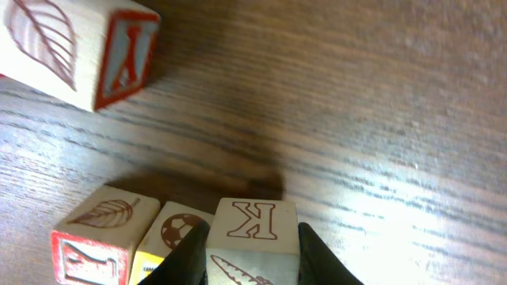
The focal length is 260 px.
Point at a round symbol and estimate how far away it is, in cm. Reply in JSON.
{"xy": [180, 222], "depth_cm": 11.0}
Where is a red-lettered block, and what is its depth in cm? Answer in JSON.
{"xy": [97, 236], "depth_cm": 9.7}
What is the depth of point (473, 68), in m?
0.088
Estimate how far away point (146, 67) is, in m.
0.095
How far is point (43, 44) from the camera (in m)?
0.067
